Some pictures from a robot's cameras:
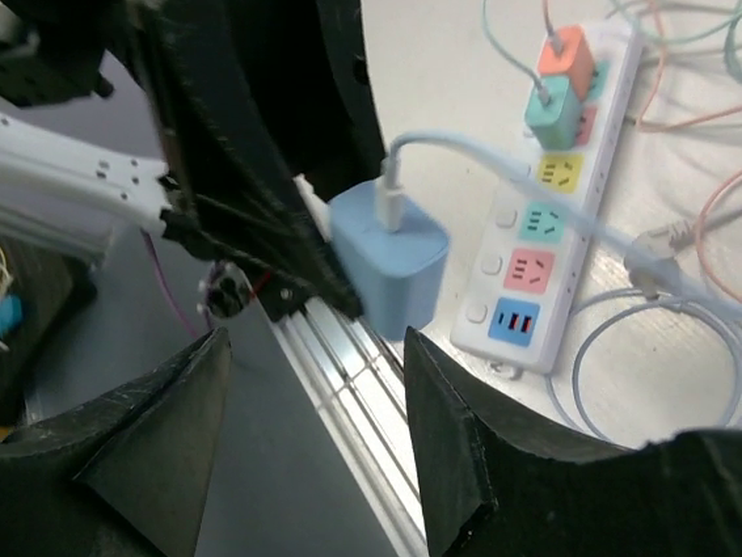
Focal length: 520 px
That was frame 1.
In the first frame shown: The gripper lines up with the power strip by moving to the right.
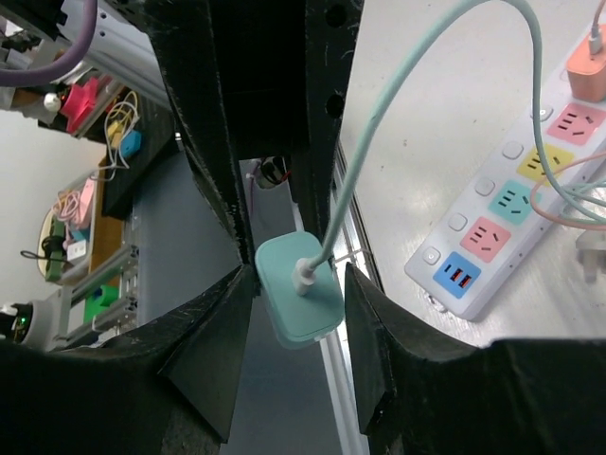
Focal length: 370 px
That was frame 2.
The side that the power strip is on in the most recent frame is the right.
